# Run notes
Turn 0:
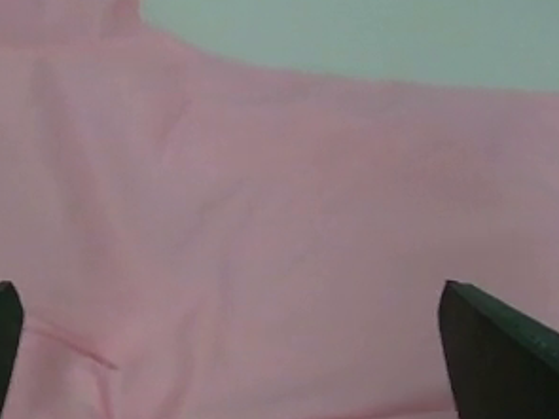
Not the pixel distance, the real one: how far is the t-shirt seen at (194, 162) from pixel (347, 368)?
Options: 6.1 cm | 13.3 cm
13.3 cm
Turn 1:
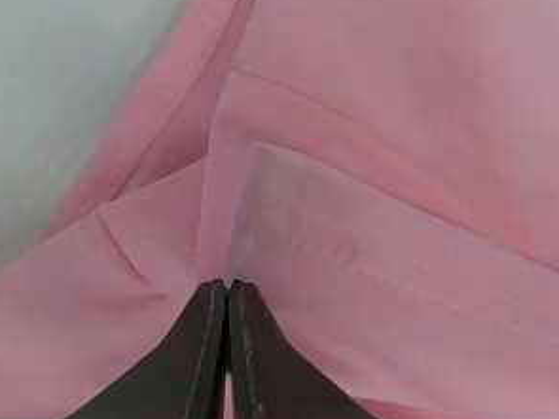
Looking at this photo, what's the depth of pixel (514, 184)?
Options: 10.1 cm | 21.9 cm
21.9 cm
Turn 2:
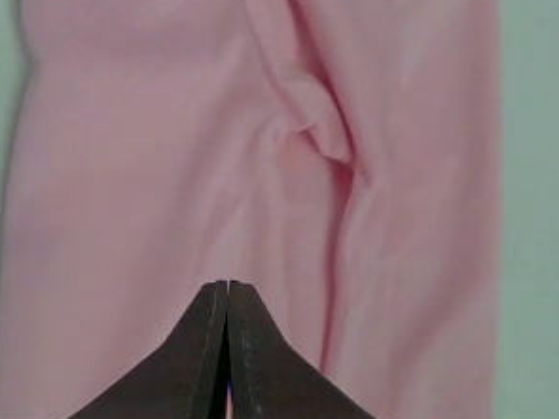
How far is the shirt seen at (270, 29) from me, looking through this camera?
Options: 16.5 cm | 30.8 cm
30.8 cm
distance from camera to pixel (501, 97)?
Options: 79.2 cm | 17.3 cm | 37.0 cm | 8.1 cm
37.0 cm
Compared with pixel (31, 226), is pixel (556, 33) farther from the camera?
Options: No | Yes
Yes
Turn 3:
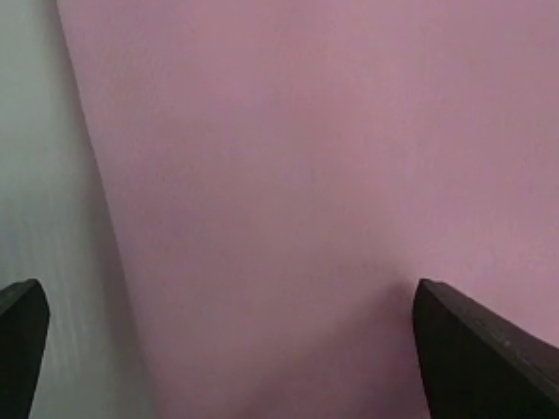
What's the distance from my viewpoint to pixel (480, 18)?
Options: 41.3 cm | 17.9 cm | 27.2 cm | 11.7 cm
17.9 cm
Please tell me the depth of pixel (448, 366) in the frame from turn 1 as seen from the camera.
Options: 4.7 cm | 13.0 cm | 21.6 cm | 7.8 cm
21.6 cm
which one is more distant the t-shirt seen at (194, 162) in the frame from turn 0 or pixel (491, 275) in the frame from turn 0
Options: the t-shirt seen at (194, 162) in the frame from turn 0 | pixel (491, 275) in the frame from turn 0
pixel (491, 275) in the frame from turn 0
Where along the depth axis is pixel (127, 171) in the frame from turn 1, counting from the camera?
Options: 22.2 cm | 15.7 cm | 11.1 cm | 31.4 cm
22.2 cm
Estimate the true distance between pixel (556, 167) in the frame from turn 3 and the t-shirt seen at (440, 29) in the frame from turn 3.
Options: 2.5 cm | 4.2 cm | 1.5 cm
4.2 cm
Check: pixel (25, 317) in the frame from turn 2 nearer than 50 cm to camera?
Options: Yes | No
Yes
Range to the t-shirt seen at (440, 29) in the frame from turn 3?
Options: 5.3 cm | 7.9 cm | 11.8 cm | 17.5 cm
17.5 cm
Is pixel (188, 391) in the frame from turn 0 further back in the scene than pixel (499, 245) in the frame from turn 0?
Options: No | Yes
No
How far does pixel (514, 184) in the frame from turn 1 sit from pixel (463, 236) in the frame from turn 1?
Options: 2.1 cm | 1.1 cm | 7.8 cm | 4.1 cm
2.1 cm
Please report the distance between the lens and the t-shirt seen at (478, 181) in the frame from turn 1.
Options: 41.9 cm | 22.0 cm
22.0 cm
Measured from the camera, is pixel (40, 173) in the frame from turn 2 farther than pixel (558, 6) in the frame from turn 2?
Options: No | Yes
No
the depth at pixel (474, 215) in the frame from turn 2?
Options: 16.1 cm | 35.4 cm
35.4 cm
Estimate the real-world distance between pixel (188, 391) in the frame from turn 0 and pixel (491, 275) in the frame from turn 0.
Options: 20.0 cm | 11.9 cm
20.0 cm
